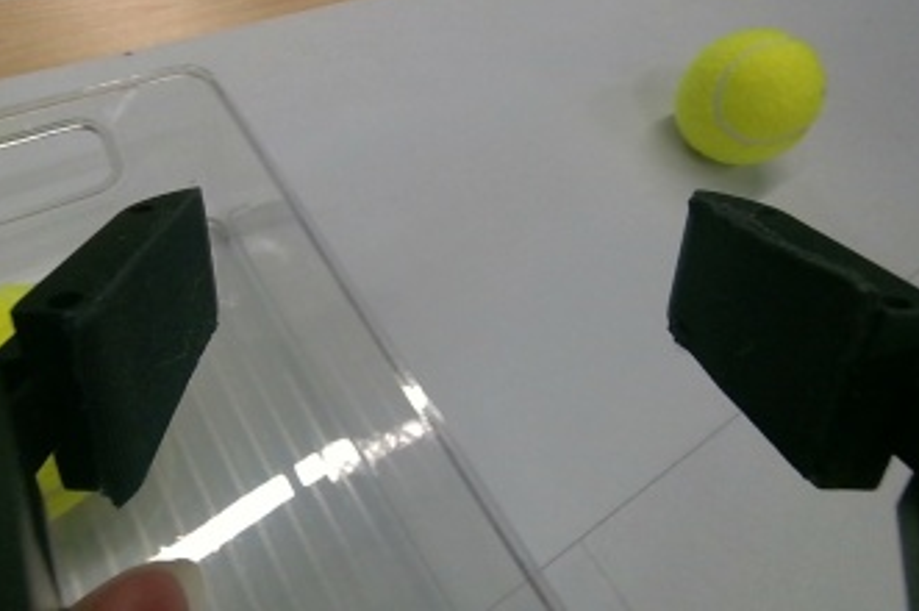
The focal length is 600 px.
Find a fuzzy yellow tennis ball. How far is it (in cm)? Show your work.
Location: (751, 93)
Edge pixels: (705, 49), (795, 140)
Size in pixels = √((795 - 705)² + (140 - 49)²) = 128 px
Actual size ≈ 6.2 cm
Distance = focal length × actual size / size in pixels = 600 × 6.2 / 128 = 29.1 cm
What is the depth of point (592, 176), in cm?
30.2
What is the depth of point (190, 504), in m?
0.189
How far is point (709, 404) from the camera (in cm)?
24.0
